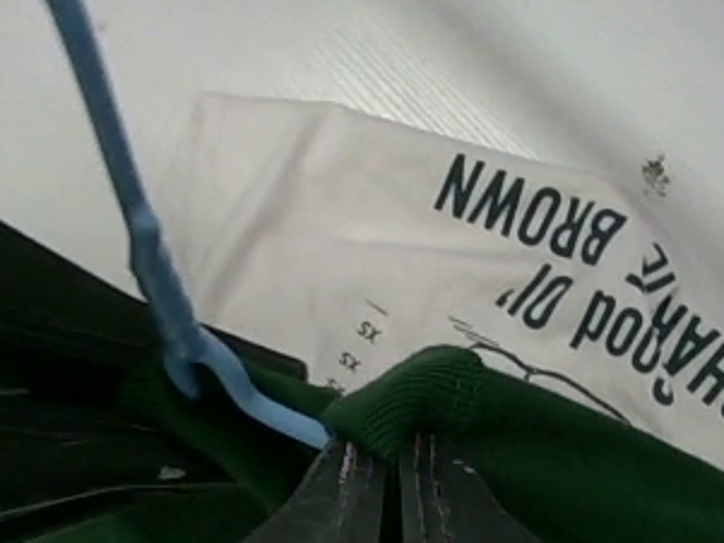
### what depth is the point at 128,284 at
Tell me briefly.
The point at 128,284 has a depth from the camera of 0.475 meters.

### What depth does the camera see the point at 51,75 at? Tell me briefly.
The distance between the lens and the point at 51,75 is 0.509 meters.

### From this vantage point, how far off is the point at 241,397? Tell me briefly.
The estimated depth of the point at 241,397 from the camera is 0.154 meters.

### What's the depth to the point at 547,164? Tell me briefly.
The point at 547,164 is at a depth of 0.467 meters.

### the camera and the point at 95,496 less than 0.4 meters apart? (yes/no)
yes

